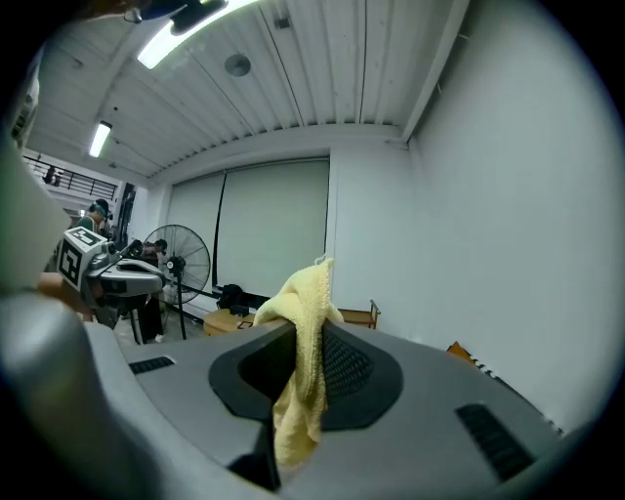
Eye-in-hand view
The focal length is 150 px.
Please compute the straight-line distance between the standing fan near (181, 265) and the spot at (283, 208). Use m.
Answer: 1.401 m
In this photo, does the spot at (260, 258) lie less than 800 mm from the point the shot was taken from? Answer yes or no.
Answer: no
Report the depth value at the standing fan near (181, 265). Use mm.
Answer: 1181 mm
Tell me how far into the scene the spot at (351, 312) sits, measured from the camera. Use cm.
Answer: 144.5 cm
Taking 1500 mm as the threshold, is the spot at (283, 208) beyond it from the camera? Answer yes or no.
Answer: yes
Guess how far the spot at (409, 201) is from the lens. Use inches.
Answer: 58.0 in
